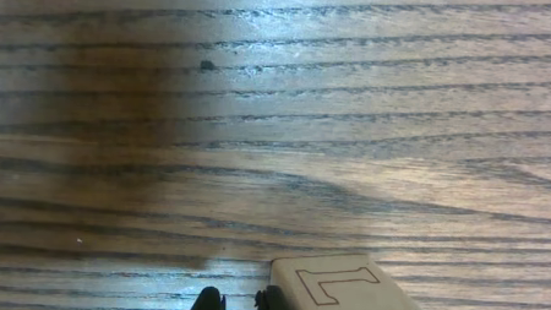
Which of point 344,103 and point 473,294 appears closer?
point 344,103

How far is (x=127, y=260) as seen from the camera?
99 millimetres

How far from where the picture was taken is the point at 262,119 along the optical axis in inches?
3.94

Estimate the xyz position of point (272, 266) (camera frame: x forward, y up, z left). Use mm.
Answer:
(110, -31, 1)

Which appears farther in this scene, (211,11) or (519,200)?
(519,200)

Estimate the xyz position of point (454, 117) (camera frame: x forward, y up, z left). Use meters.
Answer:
(0.114, 0.010, -0.049)

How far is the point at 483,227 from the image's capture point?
125 millimetres

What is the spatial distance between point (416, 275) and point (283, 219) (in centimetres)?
4.7

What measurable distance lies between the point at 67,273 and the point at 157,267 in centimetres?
2.3

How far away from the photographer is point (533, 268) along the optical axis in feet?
0.439

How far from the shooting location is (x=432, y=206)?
119 mm

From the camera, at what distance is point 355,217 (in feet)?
0.372

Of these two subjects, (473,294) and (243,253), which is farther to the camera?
(473,294)

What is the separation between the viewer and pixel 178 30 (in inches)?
3.56

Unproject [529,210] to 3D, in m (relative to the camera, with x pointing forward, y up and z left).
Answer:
(0.128, -0.017, -0.077)

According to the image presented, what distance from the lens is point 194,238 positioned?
10.3 cm

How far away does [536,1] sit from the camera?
0.112 m

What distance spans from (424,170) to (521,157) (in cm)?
3.1

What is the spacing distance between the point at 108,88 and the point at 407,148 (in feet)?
0.259

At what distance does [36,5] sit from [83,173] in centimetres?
3.9

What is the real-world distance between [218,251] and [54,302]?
0.045 metres
